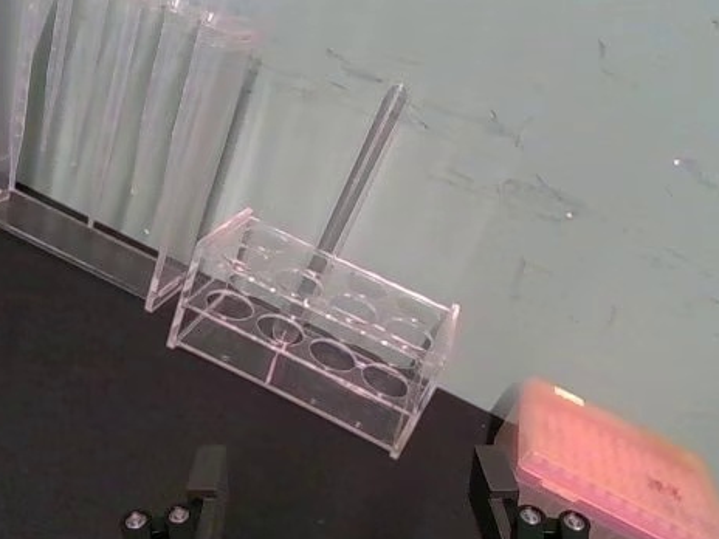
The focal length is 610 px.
Between the spot at pixel (x=584, y=301) and the spot at pixel (x=589, y=11), the object deeper in the scene is the spot at pixel (x=584, y=301).
The spot at pixel (x=693, y=53) appears at a camera distance of 33 centimeters.
As far as I can tell, the spot at pixel (x=563, y=216) is 38 centimeters from the camera.
From the viewpoint of this photo, the spot at pixel (x=443, y=343) is 38 centimeters away.
The z-distance from the camera to the spot at pixel (x=685, y=220) is 37 centimeters.
Along the camera's viewing axis, the spot at pixel (x=451, y=95) is 37 centimeters out.
